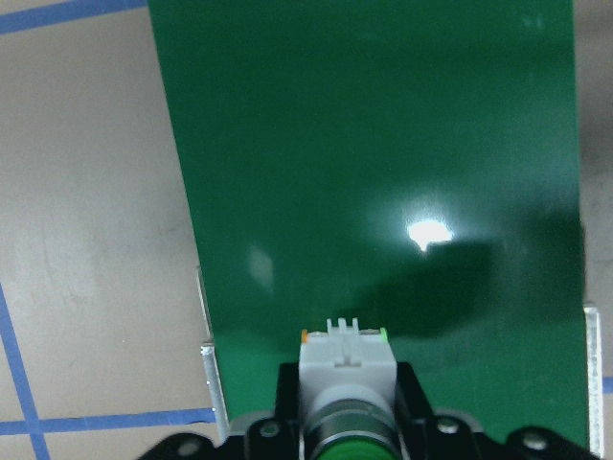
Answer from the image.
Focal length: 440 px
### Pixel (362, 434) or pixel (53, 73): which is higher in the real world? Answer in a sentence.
Of pixel (362, 434) and pixel (53, 73), pixel (362, 434) is higher.

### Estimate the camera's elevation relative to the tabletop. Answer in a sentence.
The lens's height over the tabletop is 242 mm.

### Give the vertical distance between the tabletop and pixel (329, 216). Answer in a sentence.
Relative to the tabletop, the height of pixel (329, 216) is 71 mm.

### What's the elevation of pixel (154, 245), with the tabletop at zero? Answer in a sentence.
Measured up from the tabletop, pixel (154, 245) is at 0 mm.

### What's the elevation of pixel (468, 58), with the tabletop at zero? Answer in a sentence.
Measured up from the tabletop, pixel (468, 58) is at 71 mm.

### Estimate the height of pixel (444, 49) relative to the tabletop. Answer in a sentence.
Pixel (444, 49) is 71 mm above the tabletop.

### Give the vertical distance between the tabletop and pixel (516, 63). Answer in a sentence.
Pixel (516, 63) is 72 mm above the tabletop.

